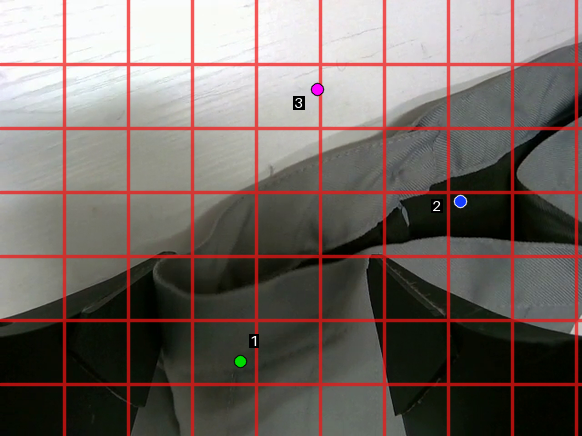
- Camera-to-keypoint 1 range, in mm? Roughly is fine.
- 144 mm.
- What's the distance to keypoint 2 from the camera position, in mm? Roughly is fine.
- 195 mm.
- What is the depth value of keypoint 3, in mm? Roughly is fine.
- 158 mm.
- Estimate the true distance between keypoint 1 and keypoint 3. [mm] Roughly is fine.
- 121 mm.
